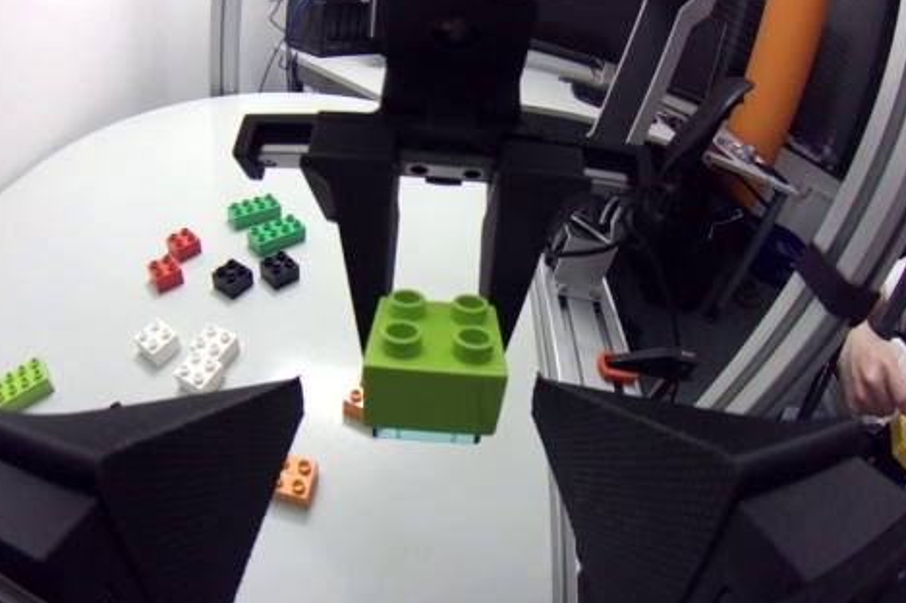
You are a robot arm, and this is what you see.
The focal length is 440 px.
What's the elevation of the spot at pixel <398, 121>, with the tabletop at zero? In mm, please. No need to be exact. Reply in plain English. Its height is 254 mm.
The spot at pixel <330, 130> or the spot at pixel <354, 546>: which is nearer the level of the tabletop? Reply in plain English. It's the spot at pixel <354, 546>.
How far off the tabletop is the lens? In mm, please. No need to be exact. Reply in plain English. It's 305 mm up.
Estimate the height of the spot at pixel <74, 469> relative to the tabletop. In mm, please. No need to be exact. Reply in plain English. Its height is 258 mm.
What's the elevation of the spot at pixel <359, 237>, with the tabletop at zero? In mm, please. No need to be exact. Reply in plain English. It's 227 mm up.
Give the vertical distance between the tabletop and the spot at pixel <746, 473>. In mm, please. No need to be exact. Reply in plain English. Its height is 269 mm.
